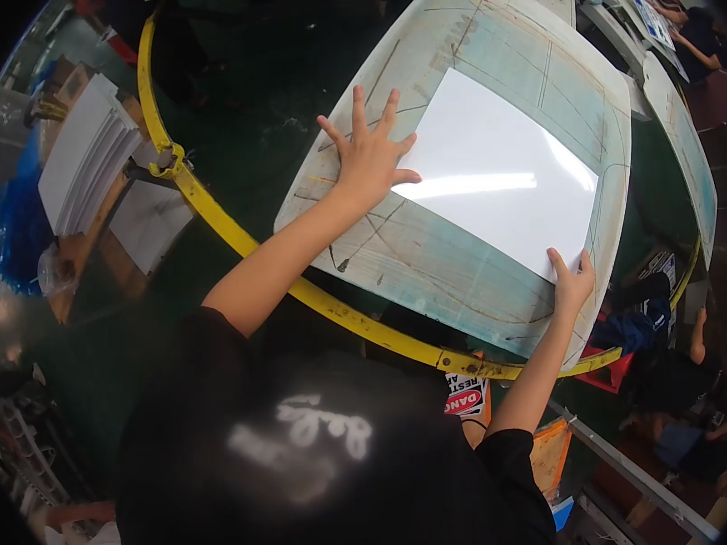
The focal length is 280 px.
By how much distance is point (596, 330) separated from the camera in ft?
2.493

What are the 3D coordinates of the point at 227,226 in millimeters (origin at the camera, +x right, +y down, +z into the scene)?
(-264, -89, 491)

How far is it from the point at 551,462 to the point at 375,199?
35.04 inches

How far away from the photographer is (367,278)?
1.213 ft

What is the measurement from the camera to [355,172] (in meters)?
0.298

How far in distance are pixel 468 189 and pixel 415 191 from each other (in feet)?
0.615

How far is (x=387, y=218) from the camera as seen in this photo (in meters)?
0.367

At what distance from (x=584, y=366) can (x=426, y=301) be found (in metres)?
0.640

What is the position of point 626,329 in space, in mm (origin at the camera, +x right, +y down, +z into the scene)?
(901, 193, 619)

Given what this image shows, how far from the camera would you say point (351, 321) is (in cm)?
50.7

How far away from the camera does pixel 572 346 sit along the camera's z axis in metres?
0.408

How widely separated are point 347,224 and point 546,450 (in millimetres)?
796

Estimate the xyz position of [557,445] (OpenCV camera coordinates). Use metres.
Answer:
(0.552, 0.497, 0.537)

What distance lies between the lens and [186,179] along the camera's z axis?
476 millimetres

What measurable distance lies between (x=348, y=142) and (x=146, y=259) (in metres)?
1.219

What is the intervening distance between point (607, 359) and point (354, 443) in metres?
0.861

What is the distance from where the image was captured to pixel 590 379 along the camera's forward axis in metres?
1.109

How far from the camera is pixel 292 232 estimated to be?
28.2cm
